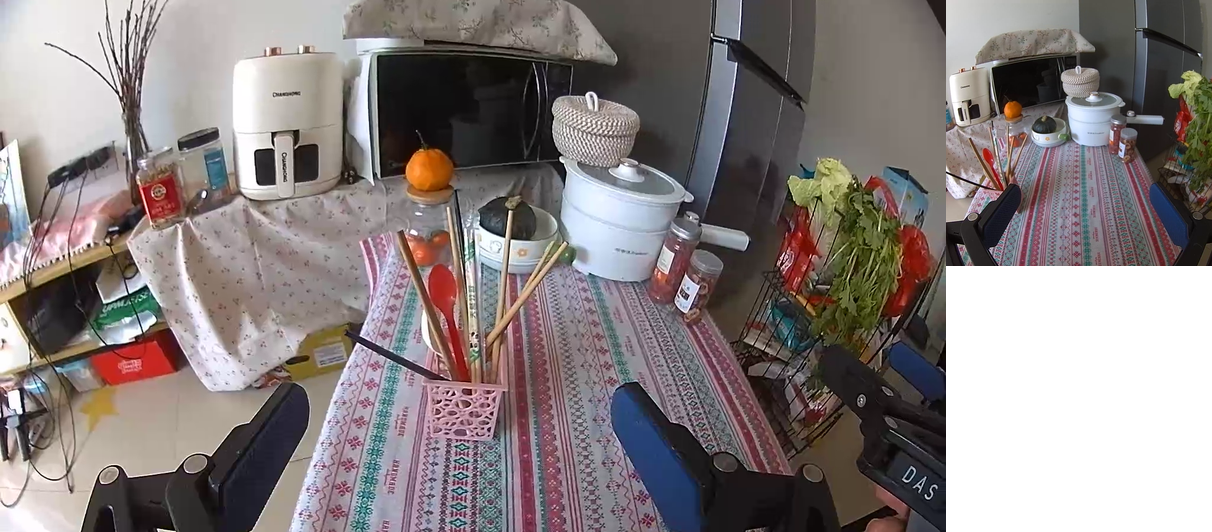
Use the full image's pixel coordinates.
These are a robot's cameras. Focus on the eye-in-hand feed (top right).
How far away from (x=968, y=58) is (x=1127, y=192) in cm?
115.0

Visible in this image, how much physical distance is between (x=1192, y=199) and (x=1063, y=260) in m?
0.49

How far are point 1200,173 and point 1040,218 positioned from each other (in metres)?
0.45

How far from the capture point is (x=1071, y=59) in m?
0.76

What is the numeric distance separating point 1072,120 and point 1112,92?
0.39 m

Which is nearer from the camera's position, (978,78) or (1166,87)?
(978,78)

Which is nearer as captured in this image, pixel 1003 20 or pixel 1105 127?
pixel 1105 127

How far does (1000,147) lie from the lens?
785mm

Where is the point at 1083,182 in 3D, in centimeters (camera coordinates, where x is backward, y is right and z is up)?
(-47.4, 1.3, -16.1)

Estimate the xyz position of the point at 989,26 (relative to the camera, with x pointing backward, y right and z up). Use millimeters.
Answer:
(-687, -602, 706)

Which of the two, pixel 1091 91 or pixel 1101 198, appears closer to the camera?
pixel 1101 198

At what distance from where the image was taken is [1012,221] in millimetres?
339

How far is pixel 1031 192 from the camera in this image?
0.44 m

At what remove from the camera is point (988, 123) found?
2.373 feet

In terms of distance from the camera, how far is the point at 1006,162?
562 mm

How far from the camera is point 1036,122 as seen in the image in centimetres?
63.9

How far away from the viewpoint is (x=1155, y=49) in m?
0.59
